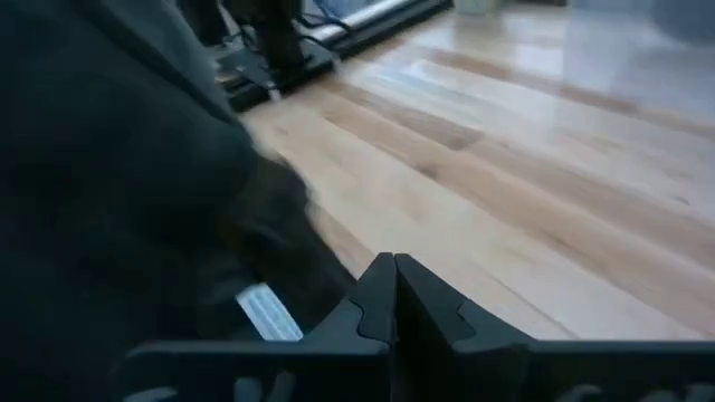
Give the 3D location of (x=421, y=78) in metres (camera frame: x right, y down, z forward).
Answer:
(0.082, -0.159, 0.465)

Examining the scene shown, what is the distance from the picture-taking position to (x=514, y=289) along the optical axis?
23.1 cm

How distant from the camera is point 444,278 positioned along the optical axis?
248 mm

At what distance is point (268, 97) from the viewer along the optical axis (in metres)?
0.51

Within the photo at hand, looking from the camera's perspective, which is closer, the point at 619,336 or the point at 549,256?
the point at 619,336

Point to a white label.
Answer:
[268, 313]

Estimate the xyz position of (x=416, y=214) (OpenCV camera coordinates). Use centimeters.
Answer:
(4.7, 1.0, 29.5)

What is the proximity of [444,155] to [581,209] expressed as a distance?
0.408ft

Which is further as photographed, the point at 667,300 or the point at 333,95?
the point at 333,95

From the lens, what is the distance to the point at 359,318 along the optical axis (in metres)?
0.07

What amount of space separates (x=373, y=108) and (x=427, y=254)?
22.7 cm

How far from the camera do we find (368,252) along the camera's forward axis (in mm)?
277

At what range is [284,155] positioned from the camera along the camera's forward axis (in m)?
0.40

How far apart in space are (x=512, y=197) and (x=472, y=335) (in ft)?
0.83

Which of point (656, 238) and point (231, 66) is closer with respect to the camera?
point (656, 238)

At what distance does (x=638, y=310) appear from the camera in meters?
0.20

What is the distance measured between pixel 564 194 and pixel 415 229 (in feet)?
0.39

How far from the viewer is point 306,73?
520 mm
